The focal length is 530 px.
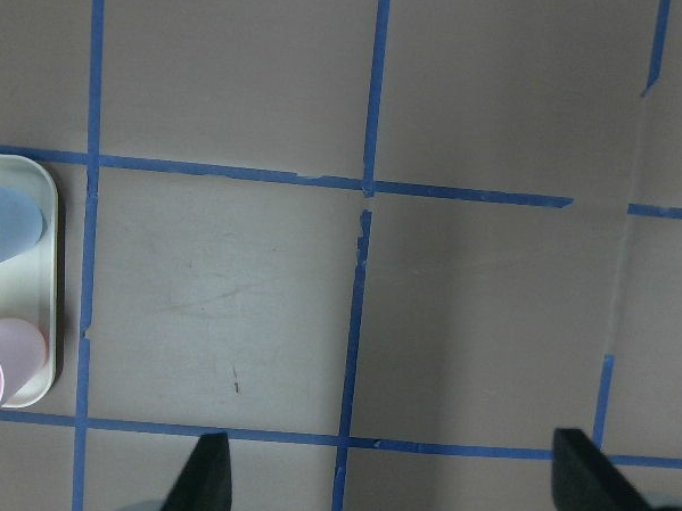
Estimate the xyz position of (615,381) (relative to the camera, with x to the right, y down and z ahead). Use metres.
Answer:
(0.258, 0.119, 0.493)

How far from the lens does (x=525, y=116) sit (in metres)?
0.460

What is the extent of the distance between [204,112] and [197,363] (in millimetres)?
224

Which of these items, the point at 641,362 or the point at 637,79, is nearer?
the point at 637,79

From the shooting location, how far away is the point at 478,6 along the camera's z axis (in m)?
0.448

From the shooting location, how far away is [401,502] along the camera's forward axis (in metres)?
0.503

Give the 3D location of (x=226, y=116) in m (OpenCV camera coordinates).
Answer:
(-0.099, -0.120, 0.455)

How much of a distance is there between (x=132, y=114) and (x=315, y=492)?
0.381 meters

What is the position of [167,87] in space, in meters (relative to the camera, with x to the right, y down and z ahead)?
(-0.148, -0.144, 0.451)

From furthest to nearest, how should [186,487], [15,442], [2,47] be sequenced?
[15,442], [2,47], [186,487]

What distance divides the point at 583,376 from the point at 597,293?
0.261 feet

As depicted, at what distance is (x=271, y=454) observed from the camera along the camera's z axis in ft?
1.621

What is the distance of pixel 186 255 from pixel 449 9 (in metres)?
0.313

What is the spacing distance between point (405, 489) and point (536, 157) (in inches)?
13.07

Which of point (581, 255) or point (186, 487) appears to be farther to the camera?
point (581, 255)

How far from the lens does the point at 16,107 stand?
451 millimetres

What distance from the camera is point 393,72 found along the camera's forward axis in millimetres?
453

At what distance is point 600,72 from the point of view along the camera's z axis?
0.457 metres

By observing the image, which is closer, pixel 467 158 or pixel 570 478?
pixel 570 478

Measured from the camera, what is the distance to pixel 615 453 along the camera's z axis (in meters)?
0.502

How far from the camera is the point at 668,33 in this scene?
1.490 ft

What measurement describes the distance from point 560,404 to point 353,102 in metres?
0.339

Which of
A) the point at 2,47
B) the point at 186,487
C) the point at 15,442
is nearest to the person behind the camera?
the point at 186,487
